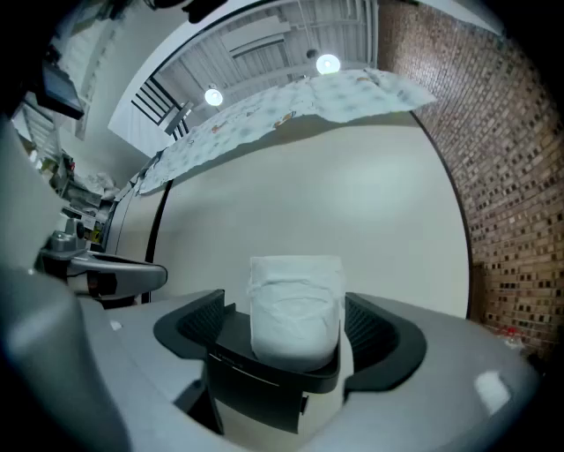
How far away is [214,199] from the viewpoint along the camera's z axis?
31.9cm

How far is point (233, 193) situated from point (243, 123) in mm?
285

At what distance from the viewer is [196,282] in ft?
0.881

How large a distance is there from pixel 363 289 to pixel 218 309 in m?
0.177

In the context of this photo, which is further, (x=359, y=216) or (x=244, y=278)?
(x=244, y=278)

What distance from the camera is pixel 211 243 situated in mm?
280

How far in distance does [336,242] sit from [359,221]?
0.047m

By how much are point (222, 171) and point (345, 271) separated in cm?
38.1

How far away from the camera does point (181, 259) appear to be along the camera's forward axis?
1.019 ft

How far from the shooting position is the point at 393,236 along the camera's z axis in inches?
6.22

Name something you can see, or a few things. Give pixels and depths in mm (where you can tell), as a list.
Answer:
- holder (263,388)
- roll (295,304): 81 mm

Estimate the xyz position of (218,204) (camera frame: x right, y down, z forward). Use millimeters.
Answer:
(-160, -54, 308)

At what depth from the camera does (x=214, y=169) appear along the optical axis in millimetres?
367

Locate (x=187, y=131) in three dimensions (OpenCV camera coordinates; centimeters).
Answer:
(-257.5, -253.5, 267.5)

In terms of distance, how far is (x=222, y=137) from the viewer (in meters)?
0.399

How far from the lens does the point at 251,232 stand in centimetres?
24.7

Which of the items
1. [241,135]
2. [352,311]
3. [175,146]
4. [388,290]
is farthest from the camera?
[175,146]

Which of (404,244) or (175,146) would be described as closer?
(404,244)
